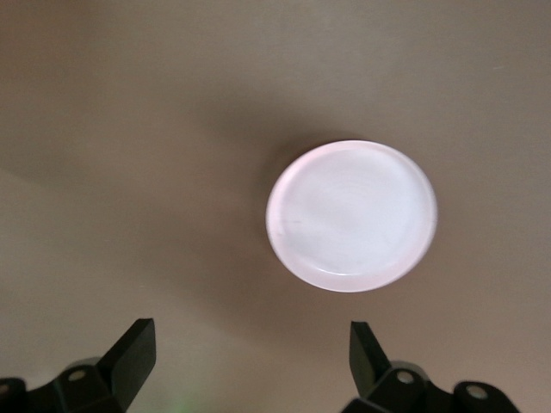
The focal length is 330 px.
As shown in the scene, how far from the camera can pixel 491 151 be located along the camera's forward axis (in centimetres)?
34.9

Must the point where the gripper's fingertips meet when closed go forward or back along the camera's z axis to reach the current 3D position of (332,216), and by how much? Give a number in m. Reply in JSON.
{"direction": "forward", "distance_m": 0.228}

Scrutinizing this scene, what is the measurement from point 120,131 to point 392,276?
36.2 cm

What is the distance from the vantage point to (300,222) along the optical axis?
397 millimetres

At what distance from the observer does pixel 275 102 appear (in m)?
0.36

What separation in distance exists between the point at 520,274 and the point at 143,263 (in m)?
0.47

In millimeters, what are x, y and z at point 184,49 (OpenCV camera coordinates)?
(-98, -166, 347)

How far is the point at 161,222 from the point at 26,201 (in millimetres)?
186

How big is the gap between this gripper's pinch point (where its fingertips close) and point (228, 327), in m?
0.33

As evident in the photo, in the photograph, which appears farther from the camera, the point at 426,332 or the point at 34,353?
the point at 34,353

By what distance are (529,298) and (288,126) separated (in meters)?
0.36

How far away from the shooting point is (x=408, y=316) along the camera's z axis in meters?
0.43

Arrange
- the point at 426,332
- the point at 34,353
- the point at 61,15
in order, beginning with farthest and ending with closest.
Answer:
the point at 34,353 → the point at 426,332 → the point at 61,15

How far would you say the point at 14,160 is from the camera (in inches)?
16.34

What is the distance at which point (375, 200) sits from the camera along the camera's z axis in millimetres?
379

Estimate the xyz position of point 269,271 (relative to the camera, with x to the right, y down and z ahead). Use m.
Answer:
(-0.011, 0.082, 0.431)

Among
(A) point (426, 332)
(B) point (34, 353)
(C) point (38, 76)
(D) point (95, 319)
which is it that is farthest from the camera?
(B) point (34, 353)

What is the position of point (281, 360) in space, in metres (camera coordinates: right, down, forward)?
(0.006, 0.222, 0.482)

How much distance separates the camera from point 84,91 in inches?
14.74

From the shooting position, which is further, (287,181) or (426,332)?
(426,332)

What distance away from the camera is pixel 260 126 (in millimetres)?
367

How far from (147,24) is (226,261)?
28.3 cm

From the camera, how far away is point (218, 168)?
0.39 m

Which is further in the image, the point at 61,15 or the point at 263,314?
the point at 263,314

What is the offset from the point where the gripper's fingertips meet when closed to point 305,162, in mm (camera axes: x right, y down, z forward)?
(41, -110, 201)

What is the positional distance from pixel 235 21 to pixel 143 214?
251mm

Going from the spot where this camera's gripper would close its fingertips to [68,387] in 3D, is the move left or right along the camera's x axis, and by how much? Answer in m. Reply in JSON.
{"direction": "left", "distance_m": 0.051}
